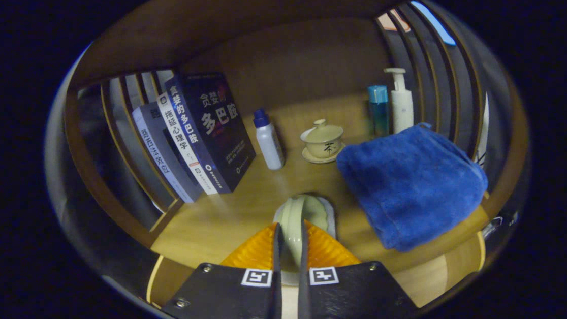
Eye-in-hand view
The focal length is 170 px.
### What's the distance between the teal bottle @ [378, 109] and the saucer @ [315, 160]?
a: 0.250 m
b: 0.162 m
b

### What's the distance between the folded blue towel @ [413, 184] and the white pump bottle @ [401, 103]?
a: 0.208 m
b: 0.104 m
a

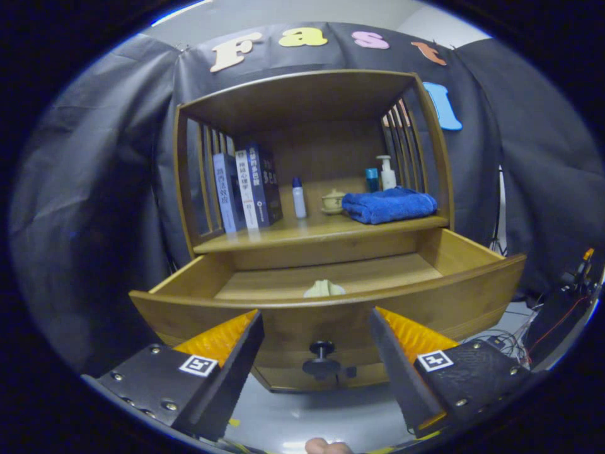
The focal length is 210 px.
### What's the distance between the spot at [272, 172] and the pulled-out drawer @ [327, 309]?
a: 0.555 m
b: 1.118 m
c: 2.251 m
a

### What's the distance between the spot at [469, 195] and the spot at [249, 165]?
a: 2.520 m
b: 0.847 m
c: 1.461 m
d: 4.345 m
b

